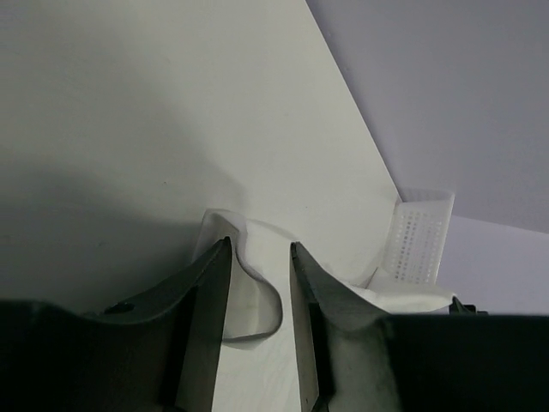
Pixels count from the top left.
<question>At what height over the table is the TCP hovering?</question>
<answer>2.2 centimetres</answer>
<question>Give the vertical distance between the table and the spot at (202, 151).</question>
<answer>0.0 centimetres</answer>
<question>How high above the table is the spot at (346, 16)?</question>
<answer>2.0 centimetres</answer>
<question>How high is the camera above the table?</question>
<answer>9.0 centimetres</answer>
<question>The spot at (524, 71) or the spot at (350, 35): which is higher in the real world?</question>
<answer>the spot at (524, 71)</answer>
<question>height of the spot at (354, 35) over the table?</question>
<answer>2.1 centimetres</answer>
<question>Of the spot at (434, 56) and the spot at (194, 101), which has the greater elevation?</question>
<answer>the spot at (434, 56)</answer>
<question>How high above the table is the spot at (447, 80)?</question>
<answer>7.5 centimetres</answer>
